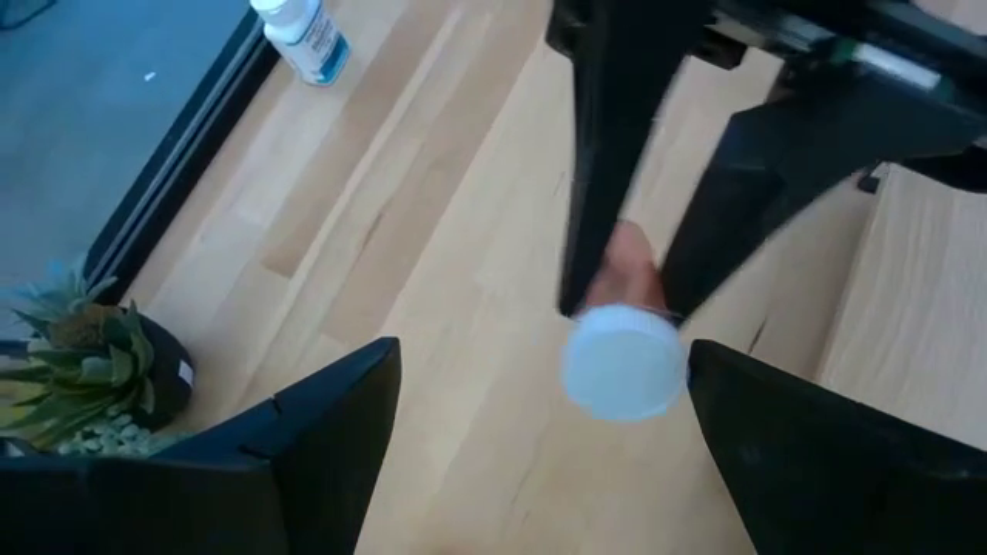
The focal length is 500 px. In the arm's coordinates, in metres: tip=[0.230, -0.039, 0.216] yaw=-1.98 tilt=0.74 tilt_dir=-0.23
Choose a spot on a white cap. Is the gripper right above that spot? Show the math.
White cap: at (625, 372)
Spot straight below the gripper: (573, 442)
Error right in the picture ≈ 0.018 m
Error up in the picture ≈ -0.001 m
Picture right, in the arm's axes = (cos(yaw), sin(yaw)) = (cos(-1.98), sin(-1.98)) = (-0.398, -0.917)
Picture up, in the arm's axes = (-sin(yaw), cos(yaw)) = (0.917, -0.398)
Move = error right × picture right + error up × picture up = 0.018 × (-0.398, -0.917) + (-0.001) × (0.917, -0.398) = (-0.008, -0.016) m
New position = tip + move = (0.230, -0.039) + (-0.008, -0.016) = (0.222, -0.055) m
Length of the move = √((-0.008)² + (-0.016)²) = 0.018 m
Lined up (within 0.02 m)? 0.018 < 0.02, so yes
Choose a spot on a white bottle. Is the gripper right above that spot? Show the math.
White bottle: at (303, 33)
Spot straight below the gripper: (573, 442)
Error right in the picture ≈ -0.203 m
Error up in the picture ≈ 0.323 m
Picture right, in the arm's axes = (cos(yaw), sin(yaw)) = (cos(-1.98), sin(-1.98)) = (-0.398, -0.917)
Picture up, in the arm's axes = (-sin(yaw), cos(yaw)) = (0.917, -0.398)
Move = error right × picture right + error up × picture up = -0.203 × (-0.398, -0.917) + 0.323 × (0.917, -0.398) = (0.377, 0.058) m
New position = tip + move = (0.230, -0.039) + (0.377, 0.058) = (0.607, 0.019) m
Length of the move = √(0.377² + 0.058²) = 0.381 m
Lined up (within 0.02 m)? 0.381 ≥ 0.02, so no
